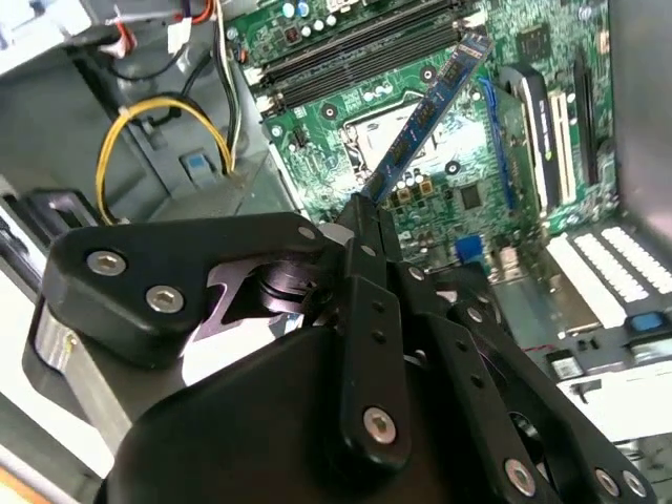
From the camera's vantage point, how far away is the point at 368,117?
0.307 m

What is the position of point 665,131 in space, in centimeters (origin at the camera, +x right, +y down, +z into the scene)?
(20.4, -7.2, 25.4)

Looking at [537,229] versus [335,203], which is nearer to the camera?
[537,229]

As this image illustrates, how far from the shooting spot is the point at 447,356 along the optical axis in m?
0.089

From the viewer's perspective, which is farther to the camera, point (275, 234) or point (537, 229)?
point (537, 229)

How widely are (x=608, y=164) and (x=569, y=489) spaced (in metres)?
0.315

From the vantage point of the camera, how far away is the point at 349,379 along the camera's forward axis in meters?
0.070

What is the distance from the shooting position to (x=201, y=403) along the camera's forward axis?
6.2 cm

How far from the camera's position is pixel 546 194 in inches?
10.33

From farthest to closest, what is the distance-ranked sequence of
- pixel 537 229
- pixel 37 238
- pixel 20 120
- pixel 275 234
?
pixel 537 229
pixel 20 120
pixel 37 238
pixel 275 234

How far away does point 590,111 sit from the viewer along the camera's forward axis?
0.965 ft

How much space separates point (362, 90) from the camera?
30.1 cm

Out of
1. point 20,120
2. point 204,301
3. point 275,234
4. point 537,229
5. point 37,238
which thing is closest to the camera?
point 204,301

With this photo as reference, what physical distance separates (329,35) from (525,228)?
0.199 m

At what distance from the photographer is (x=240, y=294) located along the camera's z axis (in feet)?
0.365

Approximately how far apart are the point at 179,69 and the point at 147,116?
47 millimetres

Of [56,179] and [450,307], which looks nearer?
[450,307]

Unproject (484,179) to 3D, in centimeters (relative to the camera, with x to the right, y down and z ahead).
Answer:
(12.0, -5.6, 33.3)

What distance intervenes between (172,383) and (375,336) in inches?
1.56

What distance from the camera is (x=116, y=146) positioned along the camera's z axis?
0.312m

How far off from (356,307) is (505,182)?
280 millimetres

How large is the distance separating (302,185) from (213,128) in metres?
0.085

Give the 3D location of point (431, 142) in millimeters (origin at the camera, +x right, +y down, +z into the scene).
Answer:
(73, -80, 313)
